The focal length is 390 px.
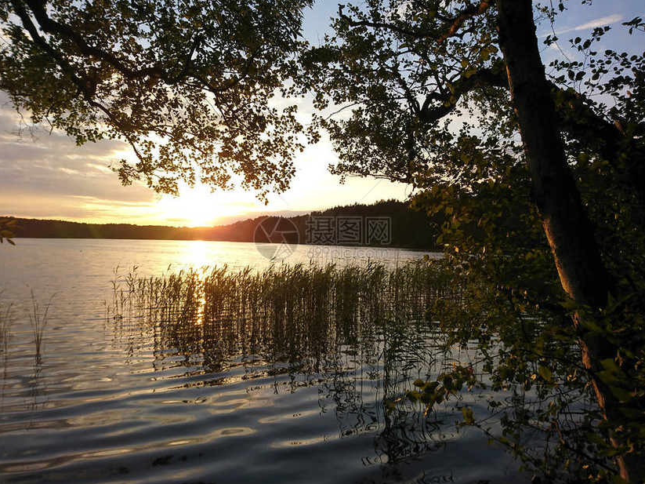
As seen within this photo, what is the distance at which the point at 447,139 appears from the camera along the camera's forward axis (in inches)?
367

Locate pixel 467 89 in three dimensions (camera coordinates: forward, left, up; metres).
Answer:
(6.62, -2.48, 2.61)

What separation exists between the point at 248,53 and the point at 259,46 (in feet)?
1.32

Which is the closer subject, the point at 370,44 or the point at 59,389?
the point at 59,389

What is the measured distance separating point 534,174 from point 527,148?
0.23 metres

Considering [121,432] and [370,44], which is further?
[370,44]

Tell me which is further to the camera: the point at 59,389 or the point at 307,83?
the point at 307,83

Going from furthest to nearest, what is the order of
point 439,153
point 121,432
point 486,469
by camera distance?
1. point 439,153
2. point 121,432
3. point 486,469

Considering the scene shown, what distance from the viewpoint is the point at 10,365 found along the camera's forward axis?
8568 mm

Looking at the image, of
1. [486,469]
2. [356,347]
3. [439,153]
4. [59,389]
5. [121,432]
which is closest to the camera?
[486,469]

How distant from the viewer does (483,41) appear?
3223 mm

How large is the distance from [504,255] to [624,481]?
310 centimetres

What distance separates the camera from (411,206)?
4289 millimetres

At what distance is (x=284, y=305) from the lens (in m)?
13.2

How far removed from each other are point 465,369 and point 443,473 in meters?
2.18

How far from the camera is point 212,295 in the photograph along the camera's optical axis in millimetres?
13809

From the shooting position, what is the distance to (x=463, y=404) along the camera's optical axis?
654 centimetres

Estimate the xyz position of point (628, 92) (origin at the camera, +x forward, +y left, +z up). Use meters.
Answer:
(4.65, -3.68, 1.80)

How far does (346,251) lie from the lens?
65.4 metres

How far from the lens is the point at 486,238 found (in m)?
4.53

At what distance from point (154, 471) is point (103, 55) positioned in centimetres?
1008

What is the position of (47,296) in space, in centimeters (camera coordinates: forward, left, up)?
(1877, 1329, -261)

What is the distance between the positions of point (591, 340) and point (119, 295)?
20579mm
